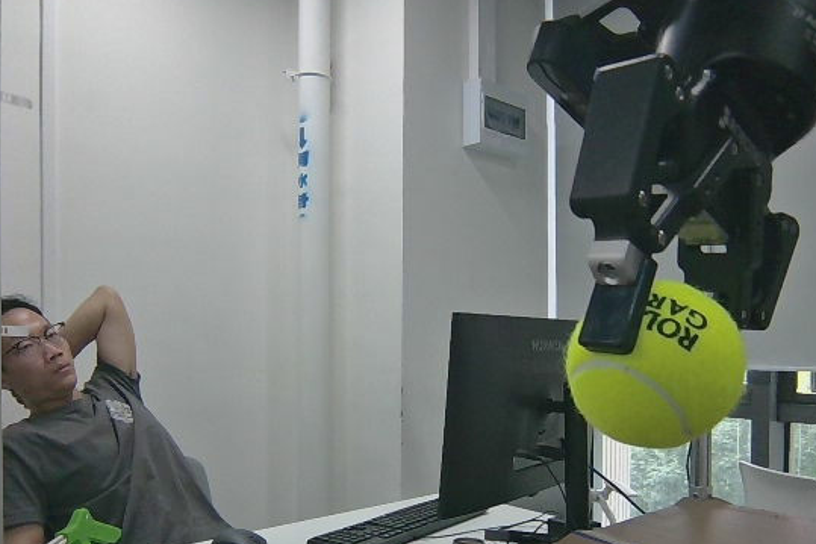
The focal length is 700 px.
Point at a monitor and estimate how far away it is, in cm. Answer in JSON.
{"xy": [517, 434], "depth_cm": 120.6}
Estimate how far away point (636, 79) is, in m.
0.250
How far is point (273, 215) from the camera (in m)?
2.833
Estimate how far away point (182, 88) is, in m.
2.570
